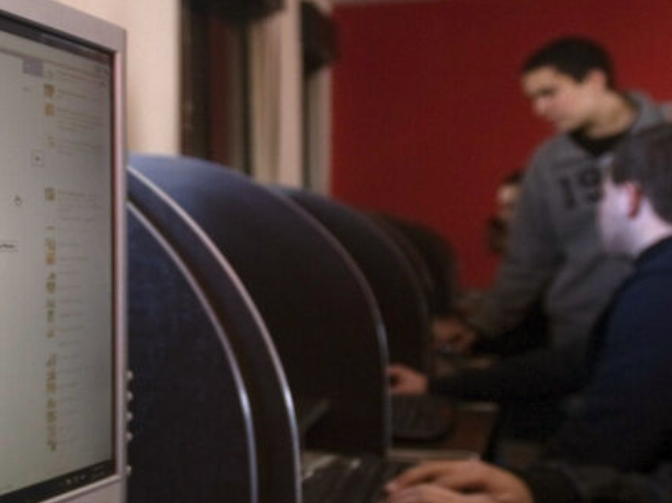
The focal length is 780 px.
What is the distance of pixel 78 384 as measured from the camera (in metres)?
0.61

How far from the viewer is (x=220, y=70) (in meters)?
2.86

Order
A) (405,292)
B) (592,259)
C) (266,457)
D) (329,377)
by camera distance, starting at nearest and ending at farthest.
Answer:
(266,457) → (329,377) → (405,292) → (592,259)

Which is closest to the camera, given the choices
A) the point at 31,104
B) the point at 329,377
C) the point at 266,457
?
the point at 31,104

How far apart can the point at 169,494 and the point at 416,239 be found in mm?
2693

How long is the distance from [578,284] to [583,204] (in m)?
0.24

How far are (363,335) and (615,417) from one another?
0.44 meters

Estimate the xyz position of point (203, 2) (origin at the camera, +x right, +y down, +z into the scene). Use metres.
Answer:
(-0.44, -0.83, 2.59)

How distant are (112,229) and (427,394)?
1.14 meters

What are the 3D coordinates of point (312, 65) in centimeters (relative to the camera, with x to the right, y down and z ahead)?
(-12, -100, 416)

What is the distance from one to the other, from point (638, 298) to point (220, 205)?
0.76 metres

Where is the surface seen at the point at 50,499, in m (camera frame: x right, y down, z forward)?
(-0.21, 0.18, 0.58)

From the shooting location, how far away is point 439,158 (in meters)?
4.48

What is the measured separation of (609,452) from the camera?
1.31 meters

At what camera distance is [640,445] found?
4.26ft

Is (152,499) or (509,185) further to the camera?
(509,185)

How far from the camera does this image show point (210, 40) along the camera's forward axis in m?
2.73

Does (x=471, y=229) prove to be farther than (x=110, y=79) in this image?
Yes

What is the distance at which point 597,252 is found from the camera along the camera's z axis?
7.45ft

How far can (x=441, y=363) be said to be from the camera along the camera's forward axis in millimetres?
2328

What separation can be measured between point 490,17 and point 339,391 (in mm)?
3460

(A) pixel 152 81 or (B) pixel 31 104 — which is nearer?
(B) pixel 31 104

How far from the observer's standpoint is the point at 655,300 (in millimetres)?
1344
